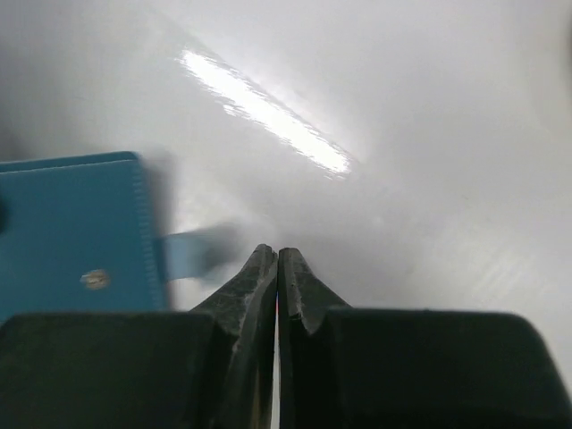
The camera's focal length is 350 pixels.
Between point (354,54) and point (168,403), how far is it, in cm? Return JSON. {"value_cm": 16.4}
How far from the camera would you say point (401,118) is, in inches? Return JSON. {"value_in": 6.4}
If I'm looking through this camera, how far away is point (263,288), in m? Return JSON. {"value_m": 0.096}
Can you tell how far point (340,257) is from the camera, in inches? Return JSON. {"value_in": 6.6}
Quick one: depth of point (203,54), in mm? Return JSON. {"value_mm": 163}
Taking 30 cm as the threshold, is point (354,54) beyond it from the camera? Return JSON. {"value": false}
